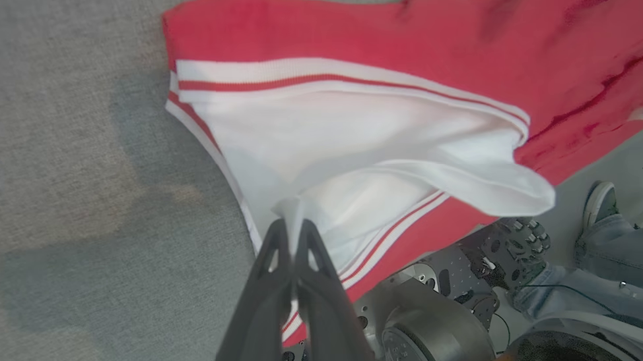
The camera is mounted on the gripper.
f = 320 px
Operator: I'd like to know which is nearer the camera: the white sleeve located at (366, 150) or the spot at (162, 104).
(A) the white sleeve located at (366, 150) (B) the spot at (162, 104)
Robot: (B)
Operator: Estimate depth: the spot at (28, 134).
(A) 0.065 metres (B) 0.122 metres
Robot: (B)
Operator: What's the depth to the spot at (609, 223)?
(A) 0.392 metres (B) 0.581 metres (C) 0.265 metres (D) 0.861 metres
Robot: (D)
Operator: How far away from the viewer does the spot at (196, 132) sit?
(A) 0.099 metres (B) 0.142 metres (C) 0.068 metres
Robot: (B)
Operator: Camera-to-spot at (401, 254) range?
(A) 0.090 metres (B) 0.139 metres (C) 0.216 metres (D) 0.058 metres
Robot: (C)
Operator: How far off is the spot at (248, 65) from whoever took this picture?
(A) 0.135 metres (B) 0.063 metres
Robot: (A)
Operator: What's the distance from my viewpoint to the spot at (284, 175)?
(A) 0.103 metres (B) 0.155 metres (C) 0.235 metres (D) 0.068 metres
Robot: (B)
